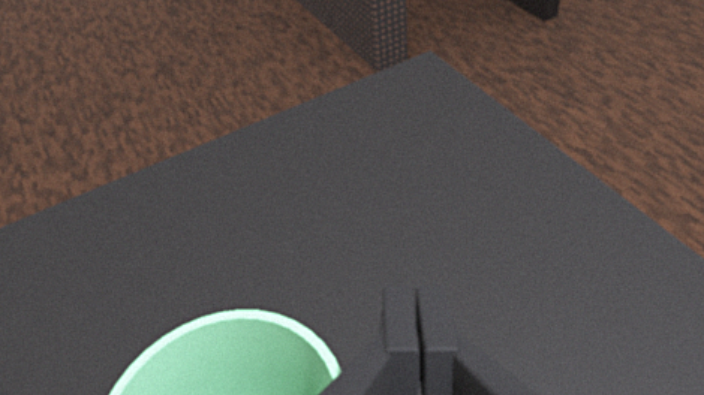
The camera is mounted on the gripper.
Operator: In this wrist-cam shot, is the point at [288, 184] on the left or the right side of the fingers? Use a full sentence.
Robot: With respect to the fingers, the point at [288, 184] is located on the left.
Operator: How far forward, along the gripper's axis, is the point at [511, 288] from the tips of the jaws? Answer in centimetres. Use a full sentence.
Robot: In the pointing direction, the distance still to close between the jaws and the point at [511, 288] is 16.6 cm.
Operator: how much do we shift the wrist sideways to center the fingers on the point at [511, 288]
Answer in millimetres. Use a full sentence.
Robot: The left-right offset of the point at [511, 288] with respect to the end effector is 65 mm right.
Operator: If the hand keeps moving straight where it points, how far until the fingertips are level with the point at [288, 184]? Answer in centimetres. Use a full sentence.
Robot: Along where the gripper points, the separation between its tips and the point at [288, 184] is 24.3 cm.
